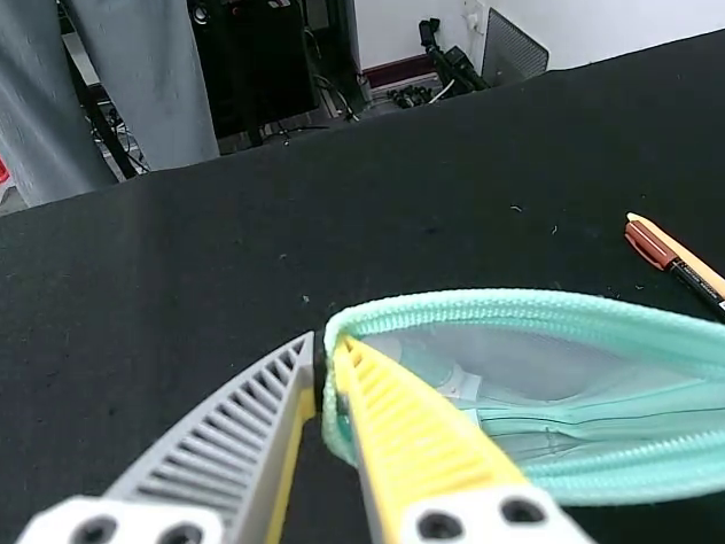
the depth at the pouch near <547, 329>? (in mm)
154 millimetres
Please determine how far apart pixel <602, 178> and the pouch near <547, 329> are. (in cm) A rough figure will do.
21 centimetres
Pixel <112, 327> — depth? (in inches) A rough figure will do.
12 inches
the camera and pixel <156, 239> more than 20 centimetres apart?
yep
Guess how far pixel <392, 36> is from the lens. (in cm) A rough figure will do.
152 centimetres
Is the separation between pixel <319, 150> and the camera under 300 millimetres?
nope
